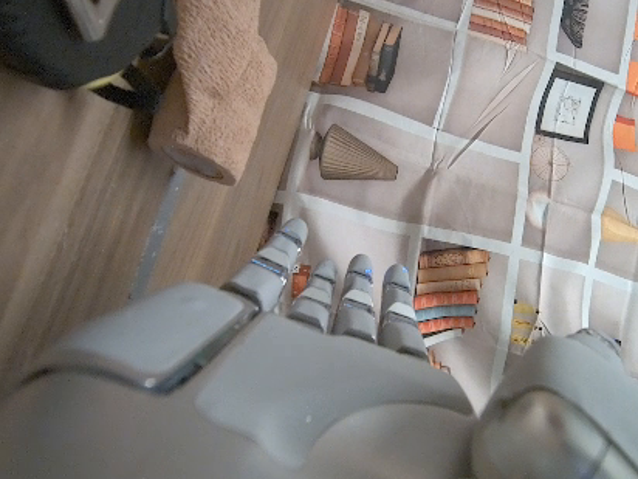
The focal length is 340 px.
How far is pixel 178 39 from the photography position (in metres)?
0.190

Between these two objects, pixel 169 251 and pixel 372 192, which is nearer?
pixel 169 251

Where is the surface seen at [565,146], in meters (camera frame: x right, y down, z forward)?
(0.411, -0.145, 0.508)

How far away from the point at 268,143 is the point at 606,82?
22.31 inches

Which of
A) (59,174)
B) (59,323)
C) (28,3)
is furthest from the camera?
(59,323)

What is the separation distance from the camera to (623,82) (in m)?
0.508

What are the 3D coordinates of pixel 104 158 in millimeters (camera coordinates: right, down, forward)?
(-100, -35, 195)

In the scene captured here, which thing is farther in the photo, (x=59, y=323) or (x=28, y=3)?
(x=59, y=323)

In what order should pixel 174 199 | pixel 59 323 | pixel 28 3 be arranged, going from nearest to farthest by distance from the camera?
pixel 28 3 < pixel 59 323 < pixel 174 199

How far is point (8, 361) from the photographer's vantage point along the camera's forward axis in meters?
0.175

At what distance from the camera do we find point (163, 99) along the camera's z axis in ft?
0.681

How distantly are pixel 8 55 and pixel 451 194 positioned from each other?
0.492 m

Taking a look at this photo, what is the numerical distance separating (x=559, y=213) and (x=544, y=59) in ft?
0.788

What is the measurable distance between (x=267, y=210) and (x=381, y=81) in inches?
9.97

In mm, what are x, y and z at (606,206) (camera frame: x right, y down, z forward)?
(469, -51, 482)

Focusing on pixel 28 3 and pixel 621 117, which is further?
pixel 621 117

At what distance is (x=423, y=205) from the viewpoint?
516 mm

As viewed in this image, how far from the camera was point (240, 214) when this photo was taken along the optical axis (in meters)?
0.407

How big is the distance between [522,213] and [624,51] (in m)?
0.339

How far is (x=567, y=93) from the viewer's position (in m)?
0.515

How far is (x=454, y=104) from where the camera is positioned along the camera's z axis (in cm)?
52.8

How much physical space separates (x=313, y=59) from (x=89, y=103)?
0.392 meters

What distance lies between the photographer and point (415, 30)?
0.543m
